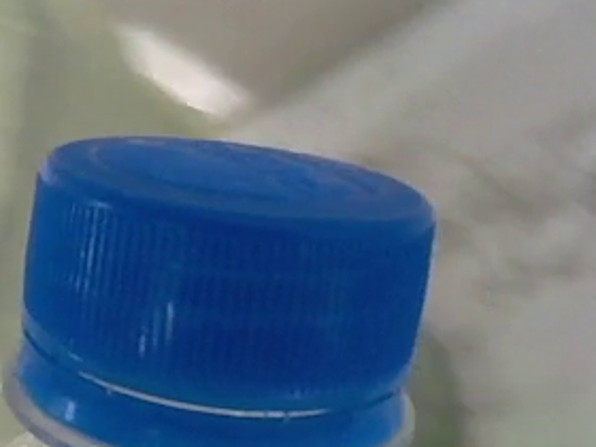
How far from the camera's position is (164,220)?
0.07 metres

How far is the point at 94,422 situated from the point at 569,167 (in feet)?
1.32

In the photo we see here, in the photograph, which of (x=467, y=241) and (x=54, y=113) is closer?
(x=54, y=113)

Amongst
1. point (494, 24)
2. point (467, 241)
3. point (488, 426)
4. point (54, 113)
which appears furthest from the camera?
point (494, 24)

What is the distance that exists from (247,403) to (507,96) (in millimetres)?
437

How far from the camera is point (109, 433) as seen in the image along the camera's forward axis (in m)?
0.07

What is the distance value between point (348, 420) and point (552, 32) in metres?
0.45

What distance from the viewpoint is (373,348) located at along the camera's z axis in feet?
0.25

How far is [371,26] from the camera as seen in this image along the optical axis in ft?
1.93

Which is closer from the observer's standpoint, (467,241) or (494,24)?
(467,241)

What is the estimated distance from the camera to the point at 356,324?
75 mm

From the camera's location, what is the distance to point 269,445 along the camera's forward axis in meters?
0.07

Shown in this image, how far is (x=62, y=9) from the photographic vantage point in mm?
231

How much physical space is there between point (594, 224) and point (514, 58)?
0.12m

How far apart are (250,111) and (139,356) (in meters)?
0.56

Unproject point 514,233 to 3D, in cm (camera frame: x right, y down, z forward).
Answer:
(10.8, 0.6, 44.5)

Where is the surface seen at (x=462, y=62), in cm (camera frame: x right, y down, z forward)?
(9.4, -9.2, 51.6)

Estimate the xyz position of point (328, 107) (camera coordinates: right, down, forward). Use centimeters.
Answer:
(1.9, -7.5, 57.1)

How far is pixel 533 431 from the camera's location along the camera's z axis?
39.1 centimetres

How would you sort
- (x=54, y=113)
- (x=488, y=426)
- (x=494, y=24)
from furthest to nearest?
(x=494, y=24) > (x=488, y=426) > (x=54, y=113)

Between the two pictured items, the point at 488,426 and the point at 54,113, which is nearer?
the point at 54,113

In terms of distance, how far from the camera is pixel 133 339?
0.232 feet

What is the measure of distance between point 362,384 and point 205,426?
1.5 centimetres
